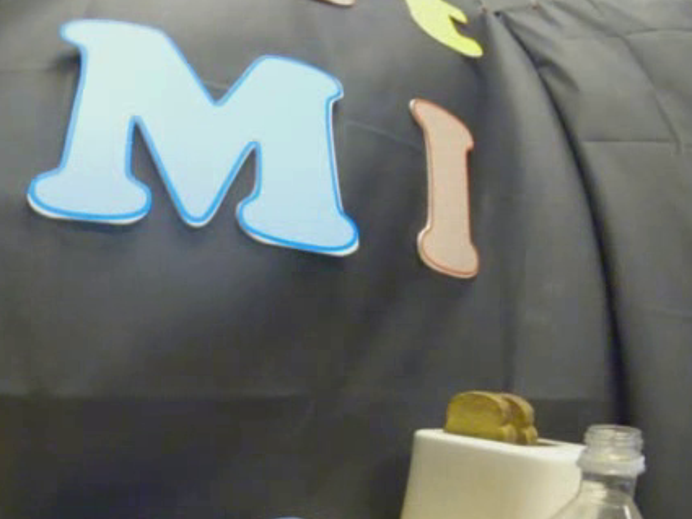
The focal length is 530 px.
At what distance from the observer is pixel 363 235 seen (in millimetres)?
651

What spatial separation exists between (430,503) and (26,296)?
0.49 m

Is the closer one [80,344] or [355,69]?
[80,344]

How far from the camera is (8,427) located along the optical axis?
0.37 meters

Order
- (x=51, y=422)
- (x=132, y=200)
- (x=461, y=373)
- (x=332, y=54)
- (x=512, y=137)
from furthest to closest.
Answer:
(x=512, y=137), (x=332, y=54), (x=461, y=373), (x=132, y=200), (x=51, y=422)

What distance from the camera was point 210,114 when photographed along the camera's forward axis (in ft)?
1.93

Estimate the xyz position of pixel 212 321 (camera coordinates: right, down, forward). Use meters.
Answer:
(-0.135, 0.070, 0.509)

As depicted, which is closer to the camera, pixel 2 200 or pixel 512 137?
pixel 2 200

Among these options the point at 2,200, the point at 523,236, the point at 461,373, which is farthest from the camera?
the point at 523,236

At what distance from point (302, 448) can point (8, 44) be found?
0.64 m

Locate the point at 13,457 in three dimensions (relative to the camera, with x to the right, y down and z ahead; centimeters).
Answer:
(-29.4, 19.4, 36.2)

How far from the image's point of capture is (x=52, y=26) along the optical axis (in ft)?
1.73

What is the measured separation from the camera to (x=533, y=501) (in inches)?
16.08

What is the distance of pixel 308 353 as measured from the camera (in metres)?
0.56

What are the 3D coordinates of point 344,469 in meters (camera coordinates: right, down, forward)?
(0.007, 0.265, 0.550)

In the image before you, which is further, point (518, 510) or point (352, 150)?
point (352, 150)

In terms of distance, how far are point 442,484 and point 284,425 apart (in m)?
0.19

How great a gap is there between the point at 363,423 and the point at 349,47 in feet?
2.03

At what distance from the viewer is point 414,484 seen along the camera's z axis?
0.56 metres

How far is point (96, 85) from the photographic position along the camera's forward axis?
0.53m

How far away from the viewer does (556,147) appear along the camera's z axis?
0.92 meters

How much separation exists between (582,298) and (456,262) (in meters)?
0.27

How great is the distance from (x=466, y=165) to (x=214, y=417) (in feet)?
1.92
